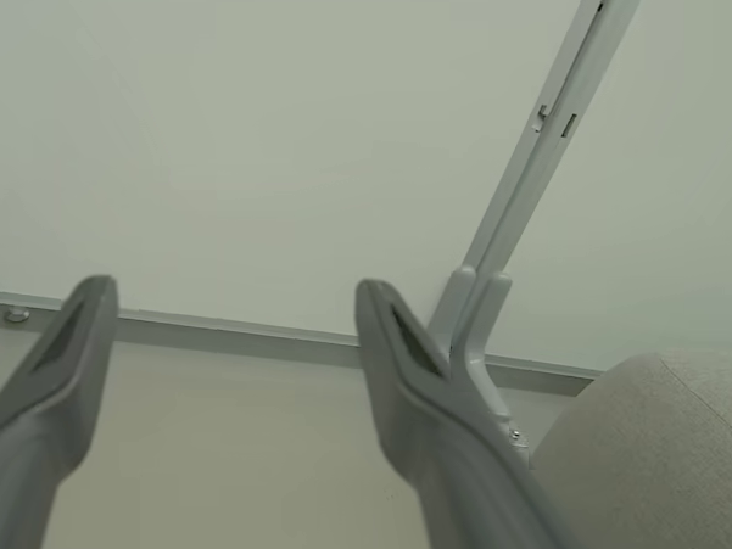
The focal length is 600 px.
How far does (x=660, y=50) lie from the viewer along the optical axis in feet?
2.99

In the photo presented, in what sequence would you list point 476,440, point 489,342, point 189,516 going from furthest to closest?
point 489,342
point 189,516
point 476,440

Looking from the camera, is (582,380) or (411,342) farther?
(582,380)

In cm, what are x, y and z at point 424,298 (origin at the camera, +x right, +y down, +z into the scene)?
(9.1, 3.8, 100.6)

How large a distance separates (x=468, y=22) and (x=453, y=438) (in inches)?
31.75

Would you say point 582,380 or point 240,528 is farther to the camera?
point 582,380

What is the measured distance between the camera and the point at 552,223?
39.61 inches

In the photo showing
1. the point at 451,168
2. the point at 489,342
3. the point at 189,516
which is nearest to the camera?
the point at 189,516

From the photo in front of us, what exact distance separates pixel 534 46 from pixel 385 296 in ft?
2.73

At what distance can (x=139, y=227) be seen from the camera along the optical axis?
0.79 metres

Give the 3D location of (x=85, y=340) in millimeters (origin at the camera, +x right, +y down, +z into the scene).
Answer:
(-41, 10, 83)

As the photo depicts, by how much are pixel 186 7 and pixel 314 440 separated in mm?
606

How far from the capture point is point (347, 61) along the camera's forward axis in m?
0.77

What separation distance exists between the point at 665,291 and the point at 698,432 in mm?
574

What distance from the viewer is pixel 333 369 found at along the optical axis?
1.03m

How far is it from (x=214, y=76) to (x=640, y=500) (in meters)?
0.65

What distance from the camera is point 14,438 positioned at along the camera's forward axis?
66mm

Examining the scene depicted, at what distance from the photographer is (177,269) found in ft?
2.75

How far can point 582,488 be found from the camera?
702mm

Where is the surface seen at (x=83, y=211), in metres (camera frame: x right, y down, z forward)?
(-0.377, -0.087, 0.748)

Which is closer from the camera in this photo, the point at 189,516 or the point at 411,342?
the point at 411,342

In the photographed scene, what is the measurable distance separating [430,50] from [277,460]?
579mm

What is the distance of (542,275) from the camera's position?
105.5 cm
